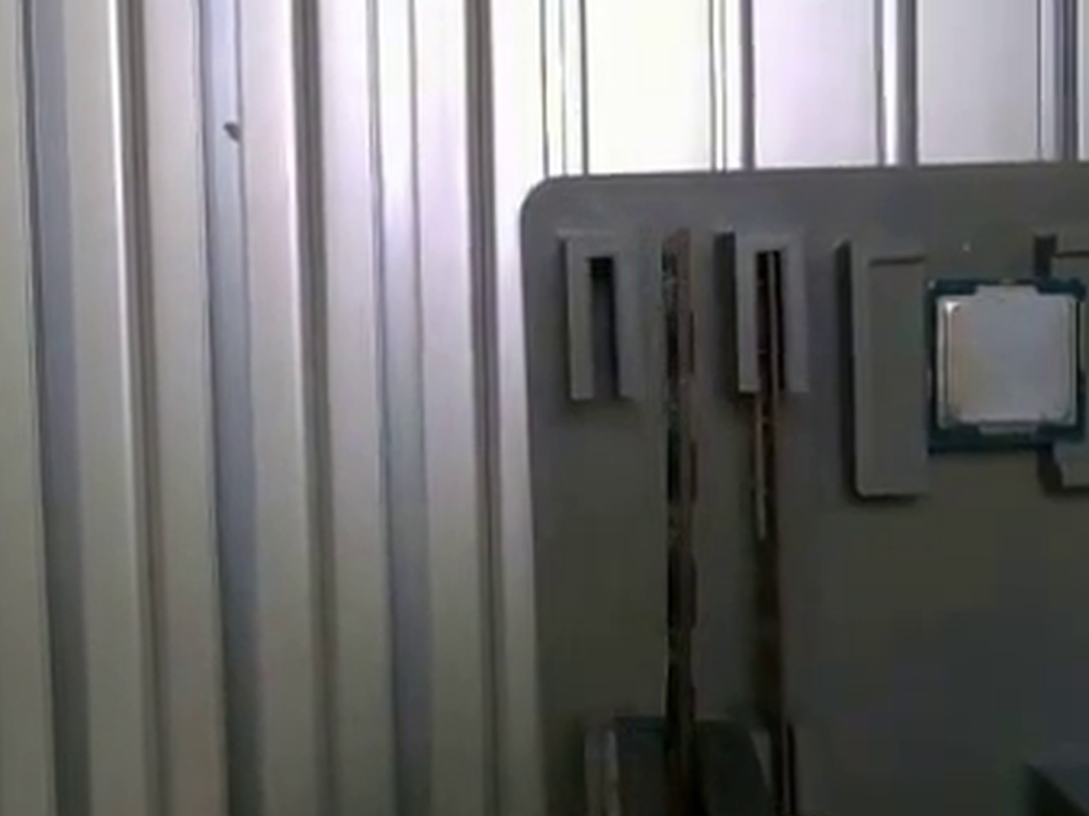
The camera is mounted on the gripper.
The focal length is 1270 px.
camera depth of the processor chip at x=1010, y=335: 0.282 meters
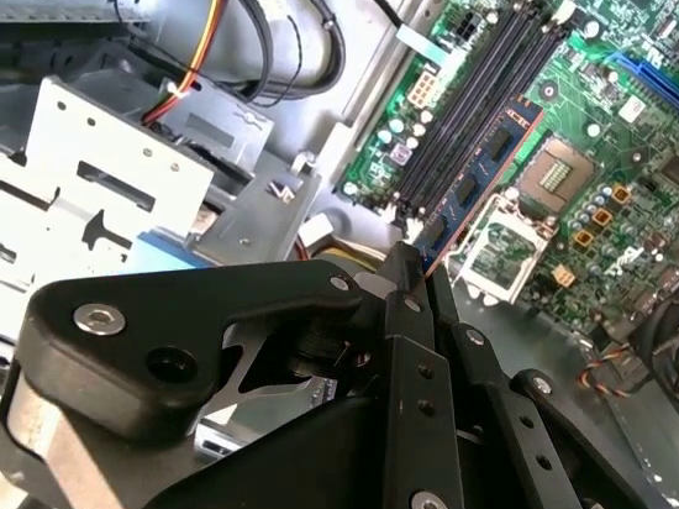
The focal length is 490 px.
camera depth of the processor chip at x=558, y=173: 0.323 meters
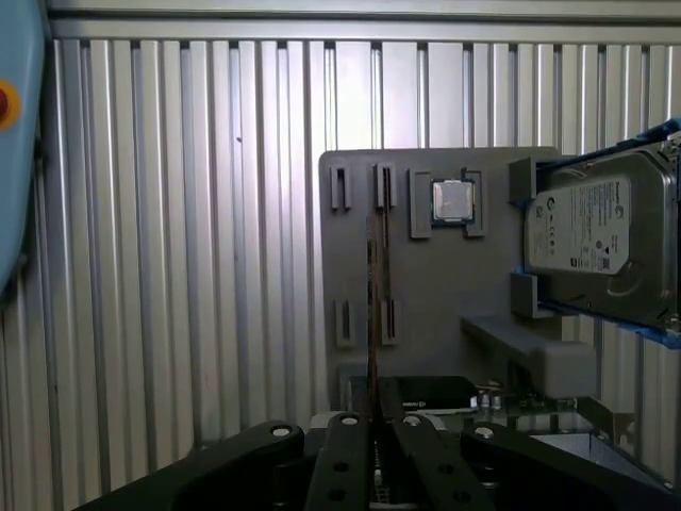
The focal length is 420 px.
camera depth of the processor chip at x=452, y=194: 0.340 meters
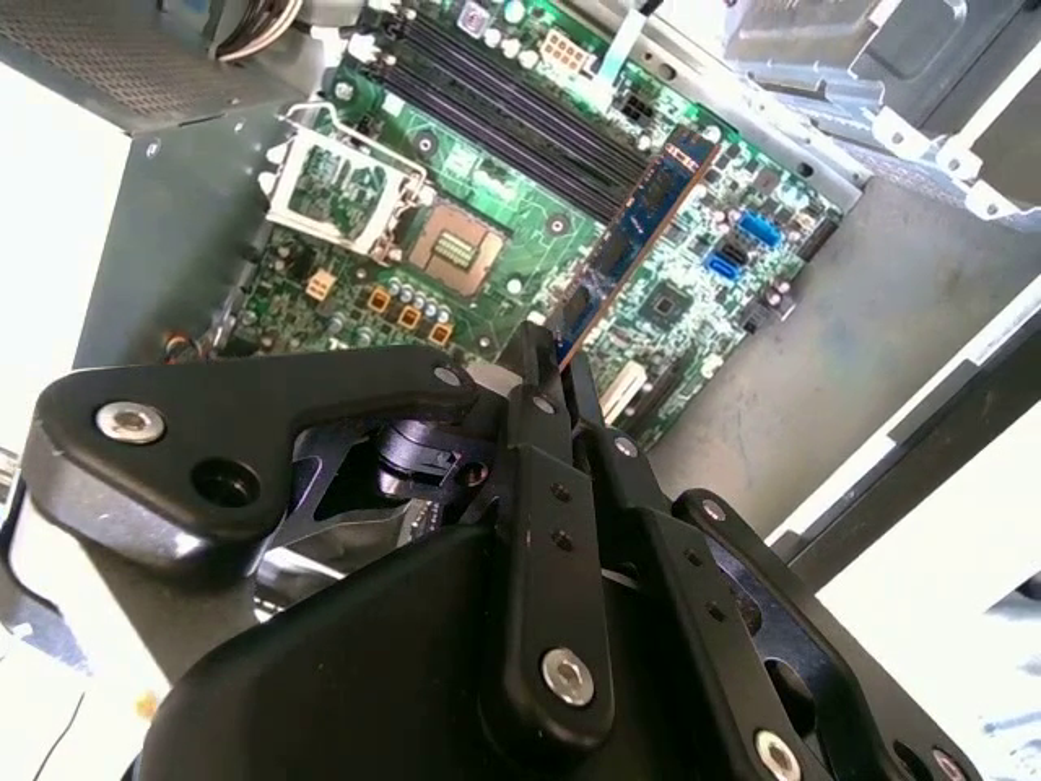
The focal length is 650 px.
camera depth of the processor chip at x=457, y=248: 0.331 meters
